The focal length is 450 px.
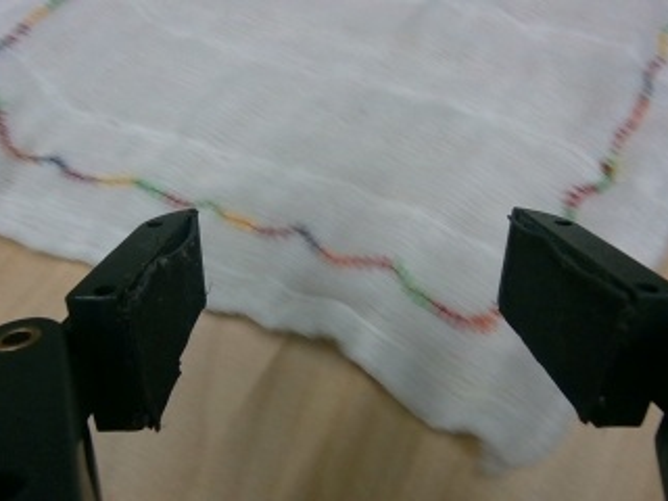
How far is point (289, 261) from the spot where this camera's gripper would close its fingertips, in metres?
0.04

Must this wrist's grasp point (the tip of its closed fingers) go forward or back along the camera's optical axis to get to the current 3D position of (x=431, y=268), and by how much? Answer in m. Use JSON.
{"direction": "forward", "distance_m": 0.032}

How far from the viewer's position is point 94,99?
168 millimetres

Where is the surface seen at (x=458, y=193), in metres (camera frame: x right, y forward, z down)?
(0.040, 0.148, -0.019)

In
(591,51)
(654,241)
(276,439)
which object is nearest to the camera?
(276,439)

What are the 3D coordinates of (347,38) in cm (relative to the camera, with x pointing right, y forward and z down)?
(0.5, 17.4, -8.1)

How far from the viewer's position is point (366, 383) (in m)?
0.13

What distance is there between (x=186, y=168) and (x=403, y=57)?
89 millimetres

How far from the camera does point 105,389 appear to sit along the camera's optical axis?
73 mm

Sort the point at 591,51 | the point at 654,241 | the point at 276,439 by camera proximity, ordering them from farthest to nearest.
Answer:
the point at 591,51
the point at 654,241
the point at 276,439

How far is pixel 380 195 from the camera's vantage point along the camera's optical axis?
5.83 inches

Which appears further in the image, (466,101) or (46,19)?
(46,19)

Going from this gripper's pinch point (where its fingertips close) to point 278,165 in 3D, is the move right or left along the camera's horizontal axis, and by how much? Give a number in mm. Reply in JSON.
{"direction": "left", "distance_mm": 21}

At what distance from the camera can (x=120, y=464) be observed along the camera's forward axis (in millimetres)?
119

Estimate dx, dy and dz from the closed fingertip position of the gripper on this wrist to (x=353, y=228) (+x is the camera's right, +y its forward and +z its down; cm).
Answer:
(0.4, 3.8, -0.2)

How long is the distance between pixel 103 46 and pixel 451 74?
137mm

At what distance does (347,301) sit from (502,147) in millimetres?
74

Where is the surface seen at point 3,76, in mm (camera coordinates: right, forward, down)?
(-129, 173, -68)

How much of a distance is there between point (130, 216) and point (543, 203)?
5.31 inches

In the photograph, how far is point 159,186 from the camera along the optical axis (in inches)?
5.99

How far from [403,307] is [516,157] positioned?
6.5 cm

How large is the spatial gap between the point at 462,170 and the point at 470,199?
0.035 ft

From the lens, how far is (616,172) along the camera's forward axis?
0.502ft

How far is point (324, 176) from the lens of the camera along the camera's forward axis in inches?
5.95

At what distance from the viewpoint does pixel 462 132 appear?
155 mm

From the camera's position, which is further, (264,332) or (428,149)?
(428,149)

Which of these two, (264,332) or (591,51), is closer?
(264,332)
